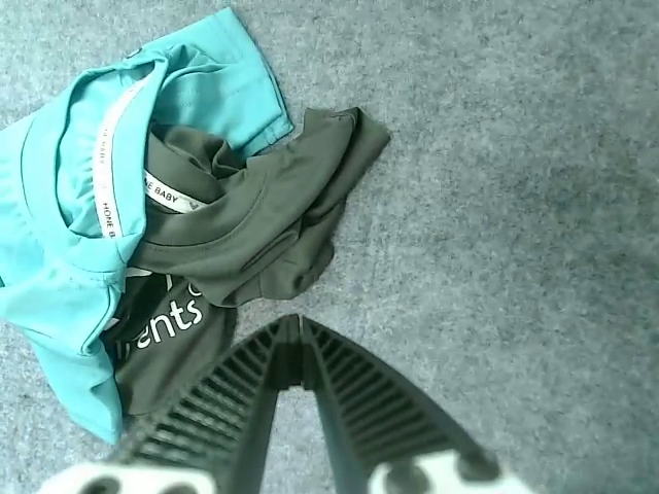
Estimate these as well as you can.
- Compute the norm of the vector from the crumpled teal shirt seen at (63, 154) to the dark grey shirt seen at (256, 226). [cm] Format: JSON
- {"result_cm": 11.3}
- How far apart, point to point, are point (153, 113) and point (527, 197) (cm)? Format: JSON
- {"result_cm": 21.2}
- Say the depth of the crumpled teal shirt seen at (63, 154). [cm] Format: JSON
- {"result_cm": 25.6}
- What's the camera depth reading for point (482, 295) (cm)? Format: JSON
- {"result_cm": 26.1}
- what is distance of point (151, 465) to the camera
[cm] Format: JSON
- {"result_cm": 8.0}
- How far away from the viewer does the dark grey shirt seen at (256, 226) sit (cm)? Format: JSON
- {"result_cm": 25.6}
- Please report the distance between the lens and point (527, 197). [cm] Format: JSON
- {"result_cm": 25.9}
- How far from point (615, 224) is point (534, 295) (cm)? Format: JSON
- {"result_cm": 5.6}
